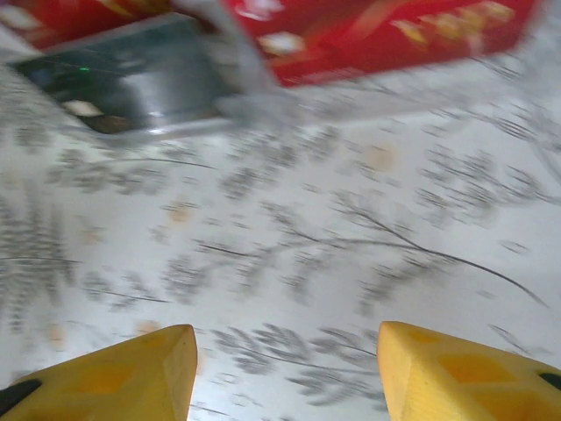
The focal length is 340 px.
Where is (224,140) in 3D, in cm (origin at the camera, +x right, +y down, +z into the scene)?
(-2.7, -3.2, 15.7)

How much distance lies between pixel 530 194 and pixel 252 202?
106mm

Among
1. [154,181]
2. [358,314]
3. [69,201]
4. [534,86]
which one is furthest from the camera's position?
[69,201]

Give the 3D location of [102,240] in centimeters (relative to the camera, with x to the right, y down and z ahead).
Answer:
(-9.9, 1.7, 18.8)

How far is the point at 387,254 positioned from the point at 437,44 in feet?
0.25

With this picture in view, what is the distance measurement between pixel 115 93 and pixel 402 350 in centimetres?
14.0

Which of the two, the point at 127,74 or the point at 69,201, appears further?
the point at 69,201

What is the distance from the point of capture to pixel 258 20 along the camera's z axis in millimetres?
105

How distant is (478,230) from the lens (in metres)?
0.12

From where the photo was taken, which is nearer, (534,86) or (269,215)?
(534,86)

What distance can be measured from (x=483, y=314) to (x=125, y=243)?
16.9 centimetres

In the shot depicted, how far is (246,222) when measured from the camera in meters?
0.16

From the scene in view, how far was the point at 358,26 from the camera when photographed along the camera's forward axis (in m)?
0.11

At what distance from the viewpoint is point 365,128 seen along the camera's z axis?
0.14 meters

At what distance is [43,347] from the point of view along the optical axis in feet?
0.69

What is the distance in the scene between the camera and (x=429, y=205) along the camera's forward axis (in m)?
0.13

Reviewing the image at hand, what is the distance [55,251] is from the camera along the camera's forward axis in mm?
201

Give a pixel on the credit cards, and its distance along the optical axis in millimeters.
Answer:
[377,36], 109 millimeters
